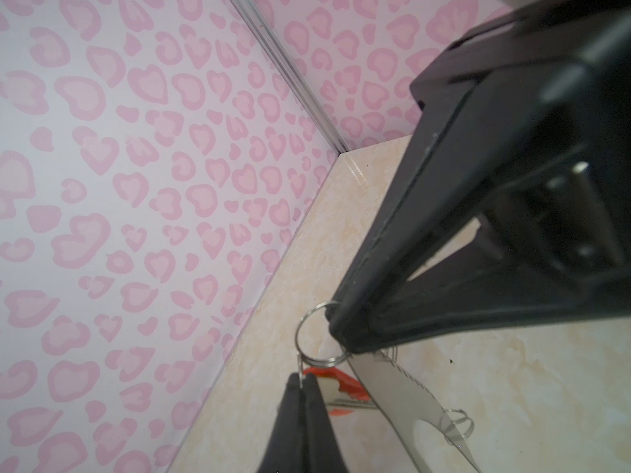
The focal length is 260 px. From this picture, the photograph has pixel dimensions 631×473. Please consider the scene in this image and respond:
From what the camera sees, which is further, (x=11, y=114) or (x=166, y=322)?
(x=166, y=322)

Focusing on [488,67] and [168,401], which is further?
[168,401]

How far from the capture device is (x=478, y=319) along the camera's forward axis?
80mm

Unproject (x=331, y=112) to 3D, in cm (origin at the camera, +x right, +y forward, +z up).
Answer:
(4.6, 79.6, 34.8)

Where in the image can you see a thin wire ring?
[311, 323]

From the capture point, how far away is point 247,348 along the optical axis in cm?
59.0

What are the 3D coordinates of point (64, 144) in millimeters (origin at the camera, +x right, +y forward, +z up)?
(-438, 434, 149)

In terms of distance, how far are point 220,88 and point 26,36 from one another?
323 millimetres

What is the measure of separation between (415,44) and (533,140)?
0.648m

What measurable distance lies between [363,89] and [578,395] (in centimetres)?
67.0

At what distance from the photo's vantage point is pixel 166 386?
546mm

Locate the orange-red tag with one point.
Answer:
[341,384]

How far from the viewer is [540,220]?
0.221ft

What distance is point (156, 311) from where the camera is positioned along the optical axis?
0.533 meters

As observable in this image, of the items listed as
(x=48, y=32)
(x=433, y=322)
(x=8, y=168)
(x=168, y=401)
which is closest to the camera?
(x=433, y=322)

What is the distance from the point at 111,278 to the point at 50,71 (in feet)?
1.134

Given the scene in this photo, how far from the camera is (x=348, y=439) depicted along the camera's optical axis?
360 millimetres

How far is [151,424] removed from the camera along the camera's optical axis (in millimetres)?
528

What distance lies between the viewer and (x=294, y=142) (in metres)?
0.760
